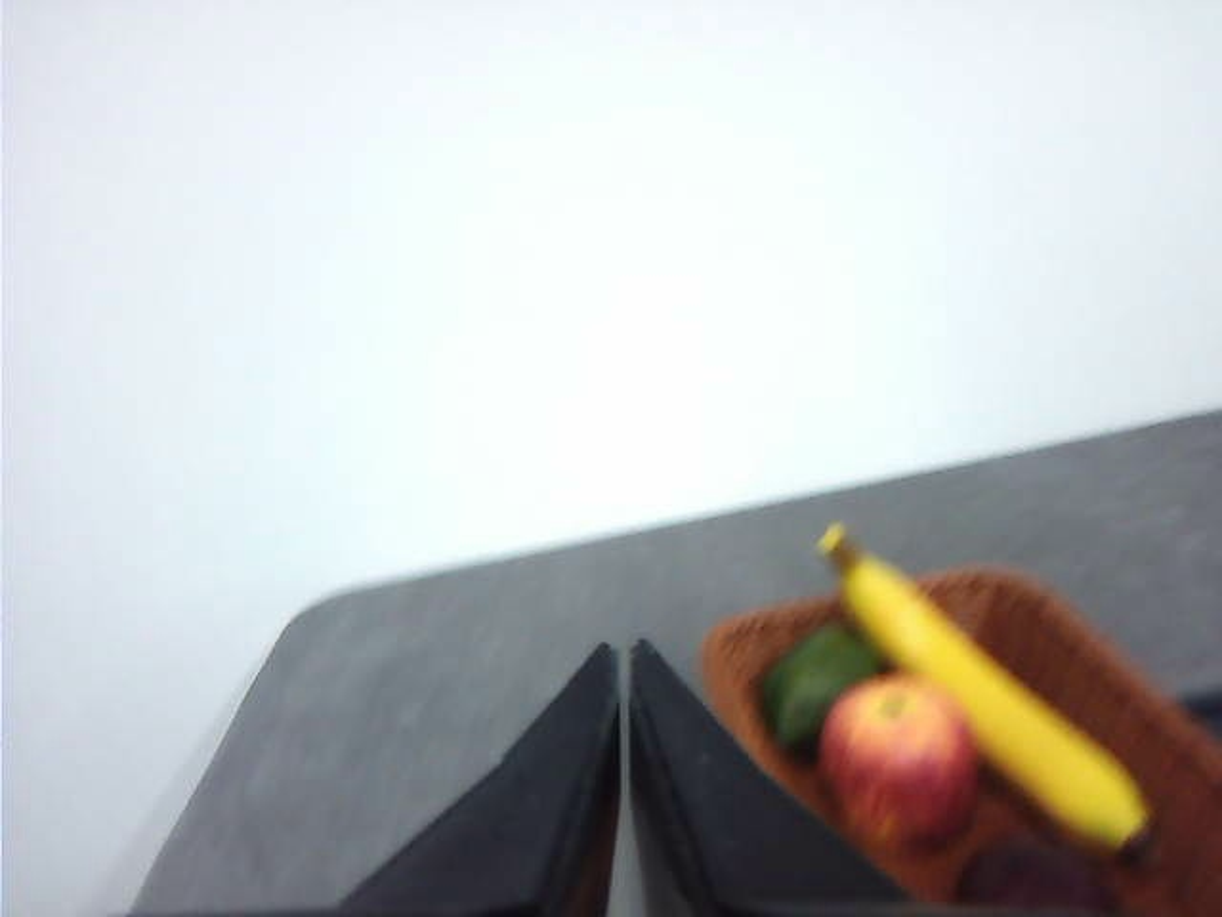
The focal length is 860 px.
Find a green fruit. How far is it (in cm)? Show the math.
Position in the image: (821, 677)
Endpoints: (773, 735), (856, 632)
Apparent size = √((856 - 773)² + (735 - 632)²) = 132 px
Real size ≈ 7.2 cm
Depth = focal length · real size / apparent size = 860 · 7.2 / 132 = 46.9 cm
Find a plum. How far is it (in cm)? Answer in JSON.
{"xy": [1041, 881], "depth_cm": 29.8}
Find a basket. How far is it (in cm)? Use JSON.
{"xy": [1146, 717], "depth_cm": 38.2}
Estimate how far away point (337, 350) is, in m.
0.69
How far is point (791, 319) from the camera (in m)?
0.72
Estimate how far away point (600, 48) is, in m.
0.63
